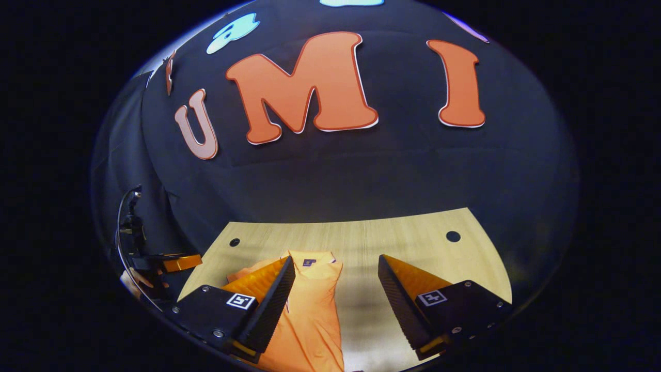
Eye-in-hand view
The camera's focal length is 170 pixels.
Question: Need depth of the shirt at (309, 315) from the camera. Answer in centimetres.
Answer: around 29.0 centimetres

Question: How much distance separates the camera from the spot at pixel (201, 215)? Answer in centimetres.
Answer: around 68.8 centimetres

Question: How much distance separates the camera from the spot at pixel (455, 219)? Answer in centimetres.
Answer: around 48.1 centimetres

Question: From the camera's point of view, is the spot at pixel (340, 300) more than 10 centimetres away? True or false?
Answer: true

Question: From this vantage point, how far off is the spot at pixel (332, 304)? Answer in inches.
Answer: around 12.6 inches

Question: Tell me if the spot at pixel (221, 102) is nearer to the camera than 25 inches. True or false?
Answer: true

